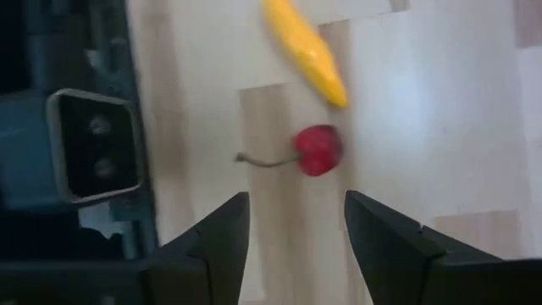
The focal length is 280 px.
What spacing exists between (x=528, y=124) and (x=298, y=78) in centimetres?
10.7

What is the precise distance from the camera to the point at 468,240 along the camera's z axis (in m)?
0.129

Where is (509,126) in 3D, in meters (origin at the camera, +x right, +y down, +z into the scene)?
(0.109, -0.012, 0.124)

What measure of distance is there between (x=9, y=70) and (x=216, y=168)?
0.301 feet

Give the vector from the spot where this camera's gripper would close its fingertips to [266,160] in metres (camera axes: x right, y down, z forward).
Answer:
(-0.013, -0.015, 0.030)

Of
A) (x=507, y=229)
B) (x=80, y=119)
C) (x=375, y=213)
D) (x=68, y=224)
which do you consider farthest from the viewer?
(x=68, y=224)

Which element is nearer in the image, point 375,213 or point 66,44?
point 375,213

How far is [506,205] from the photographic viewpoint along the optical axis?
0.413 ft

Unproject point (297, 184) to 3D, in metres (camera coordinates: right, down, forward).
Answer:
(0.013, 0.015, 0.138)

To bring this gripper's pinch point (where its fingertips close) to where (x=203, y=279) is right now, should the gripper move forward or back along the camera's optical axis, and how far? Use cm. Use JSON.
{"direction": "back", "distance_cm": 5.4}

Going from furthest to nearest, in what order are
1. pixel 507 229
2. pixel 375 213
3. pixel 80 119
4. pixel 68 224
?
pixel 68 224
pixel 507 229
pixel 80 119
pixel 375 213

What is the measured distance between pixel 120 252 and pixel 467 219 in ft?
0.582

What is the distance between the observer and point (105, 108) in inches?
4.67

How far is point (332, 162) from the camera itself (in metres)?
0.128

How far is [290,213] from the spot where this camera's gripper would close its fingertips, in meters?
0.032

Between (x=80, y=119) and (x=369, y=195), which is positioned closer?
(x=80, y=119)

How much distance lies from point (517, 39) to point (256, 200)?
142 mm

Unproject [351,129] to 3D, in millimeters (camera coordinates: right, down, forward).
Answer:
(39, -12, 133)

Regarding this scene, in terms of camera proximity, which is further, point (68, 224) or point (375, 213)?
point (68, 224)

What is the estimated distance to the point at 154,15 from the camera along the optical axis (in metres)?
0.143

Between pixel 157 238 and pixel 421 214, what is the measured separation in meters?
0.136

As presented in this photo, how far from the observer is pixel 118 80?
143mm

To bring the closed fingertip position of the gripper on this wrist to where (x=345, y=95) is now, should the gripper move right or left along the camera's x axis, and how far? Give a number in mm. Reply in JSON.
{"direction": "right", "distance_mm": 24}

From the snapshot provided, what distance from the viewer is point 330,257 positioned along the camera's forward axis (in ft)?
0.450

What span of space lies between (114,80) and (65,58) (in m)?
0.031

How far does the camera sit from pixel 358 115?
0.435 feet

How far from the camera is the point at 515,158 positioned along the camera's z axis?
0.409 feet
